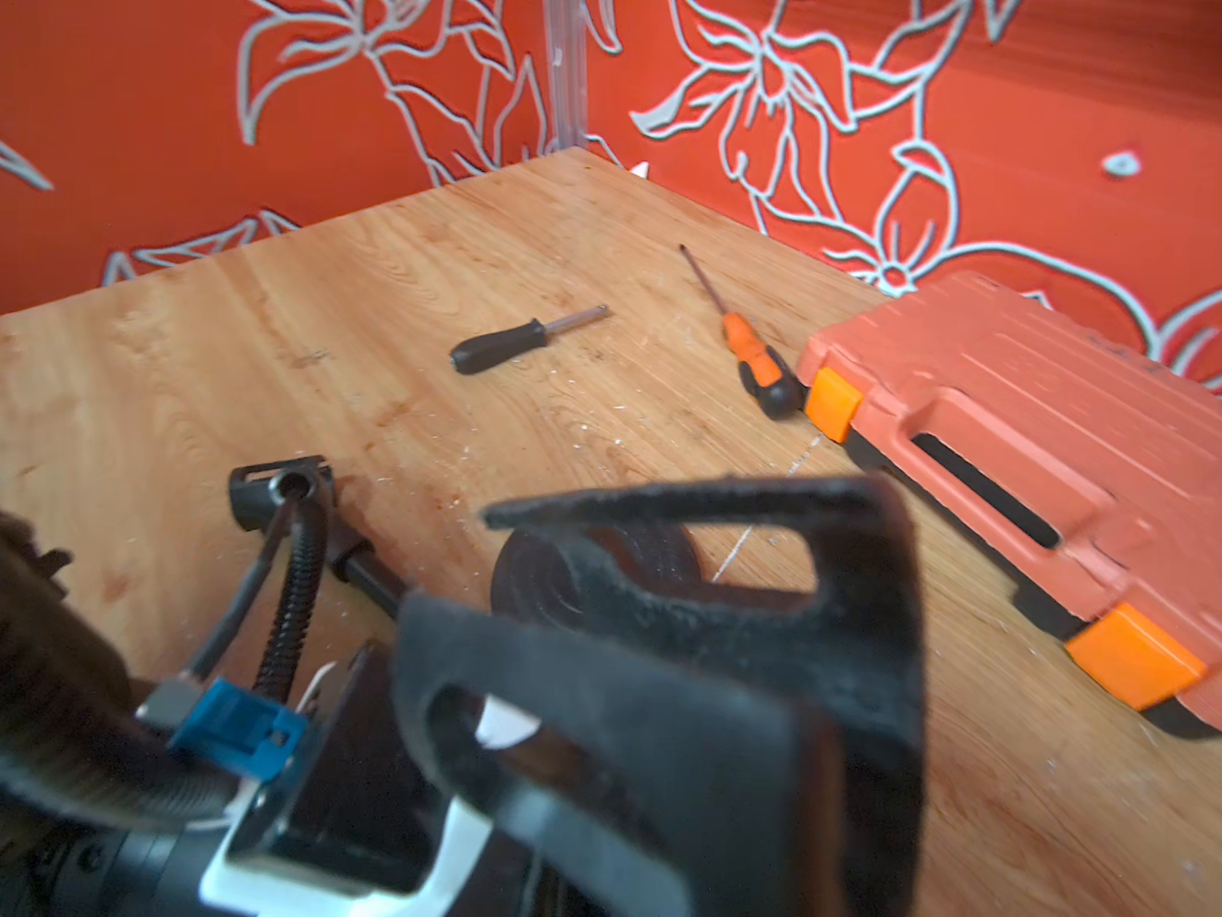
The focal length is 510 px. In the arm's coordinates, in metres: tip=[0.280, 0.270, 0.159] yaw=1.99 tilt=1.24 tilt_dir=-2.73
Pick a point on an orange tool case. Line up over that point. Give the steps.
Orange tool case: at (1189, 542)
Where the gripper would land: (625, 870)
Gap right in the picture ≈ 0.268 m
Gap up in the picture ≈ 0.115 m
Picture right, in the arm's axes = (cos(yaw), sin(yaw)) = (cos(1.99), sin(1.99)) = (-0.407, 0.913)
Picture up, in the arm's axes = (-sin(yaw), cos(yaw)) = (-0.913, -0.407)
Move = gap right · picture right + gap up · picture up = 0.268 · (-0.407, 0.913) + 0.115 · (-0.913, -0.407) = (-0.214, 0.198) m
Goal = tip + move = (0.280, 0.270) + (-0.214, 0.198) = (0.066, 0.468) m
Distance to move = √((-0.214)² + 0.198²) = 0.292 m
Lined up before moving (within 0.02 m)? 0.292 ≥ 0.02, so no
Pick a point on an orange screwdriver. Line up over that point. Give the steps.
Orange screwdriver: at (767, 377)
Where the gripper would land: (625, 870)
Gap right in the picture ≈ 0.092 m
Gap up in the picture ≈ 0.257 m
Picture right, in the arm's axes = (cos(yaw), sin(yaw)) = (cos(1.99), sin(1.99)) = (-0.407, 0.913)
Picture up, in the arm's axes = (-sin(yaw), cos(yaw)) = (-0.913, -0.407)
Move = gap right · picture right + gap up · picture up = 0.092 · (-0.407, 0.913) + 0.257 · (-0.913, -0.407) = (-0.272, -0.021) m
Goal = tip + move = (0.280, 0.270) + (-0.272, -0.021) = (0.008, 0.249) m
Distance to move = √((-0.272)² + (-0.021)²) = 0.273 m
Lined up before moving (within 0.02 m)? 0.273 ≥ 0.02, so no
